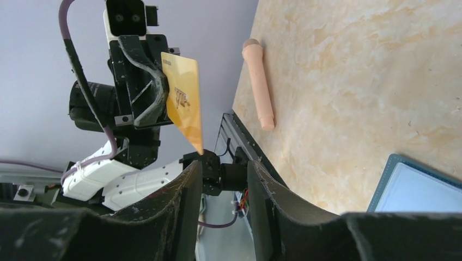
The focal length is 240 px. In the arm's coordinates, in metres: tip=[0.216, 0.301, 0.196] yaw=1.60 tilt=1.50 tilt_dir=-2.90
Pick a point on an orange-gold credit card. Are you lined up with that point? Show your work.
Orange-gold credit card: pixel (180, 67)
Where the gripper would land if lowered straight down: (410, 187)
Error right in the image: about 0.016 m (as if seen from straight overhead; perspective puts the point's pixel left of the landing spot)
Error up in the image: about 0.056 m
Image right, in the arm's axes = (cos(yaw), sin(yaw)) = (cos(1.60), sin(1.60)) = (-0.029, 1.000)
Image up, in the arm's axes = (-sin(yaw), cos(yaw)) = (-1.000, -0.029)
Move = error right * image right + error up * image up = 0.016 * (-0.029, 1.000) + 0.056 * (-1.000, -0.029) = (-0.056, 0.014) m
New position = tip + move = (0.216, 0.301) + (-0.056, 0.014) = (0.160, 0.315) m
Length of the move = sqrt((-0.056)^2 + 0.014^2) = 0.058 m
Lined up (within 0.02 m)? 0.058 >= 0.02, so no
